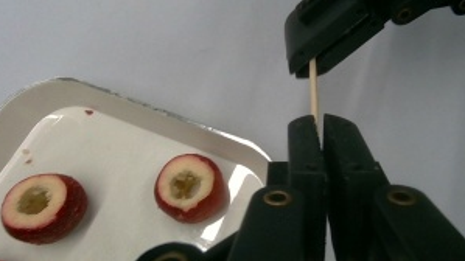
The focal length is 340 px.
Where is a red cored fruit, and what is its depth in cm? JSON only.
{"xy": [45, 201], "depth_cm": 14.9}
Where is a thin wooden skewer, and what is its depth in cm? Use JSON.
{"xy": [313, 73], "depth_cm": 14.1}
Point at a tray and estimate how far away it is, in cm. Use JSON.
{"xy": [70, 129], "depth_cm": 17.9}
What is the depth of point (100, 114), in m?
0.182
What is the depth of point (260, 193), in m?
0.072
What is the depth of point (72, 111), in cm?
18.3
